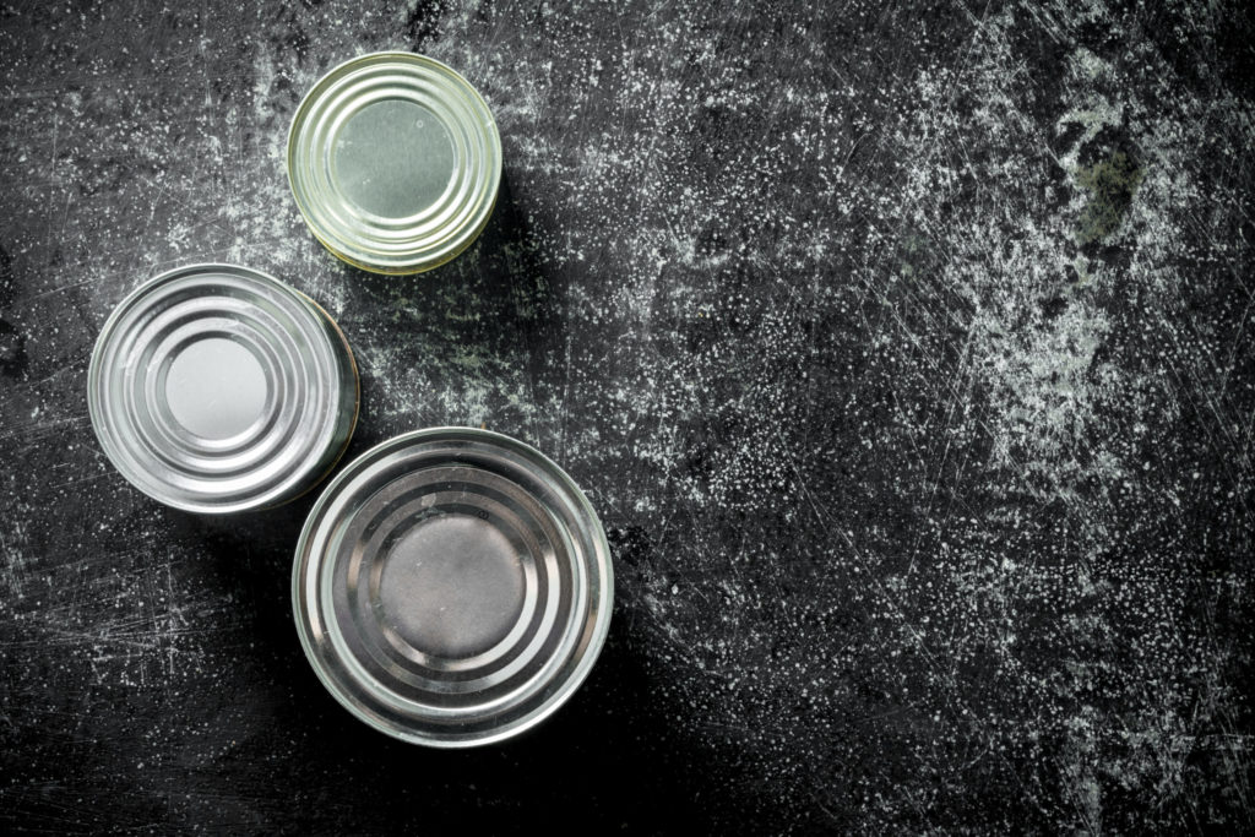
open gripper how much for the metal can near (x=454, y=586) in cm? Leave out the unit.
9.9
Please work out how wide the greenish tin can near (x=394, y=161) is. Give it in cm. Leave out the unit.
6.8
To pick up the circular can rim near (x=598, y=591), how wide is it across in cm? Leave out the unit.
9.8
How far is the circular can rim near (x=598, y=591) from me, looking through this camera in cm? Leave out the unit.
29.8
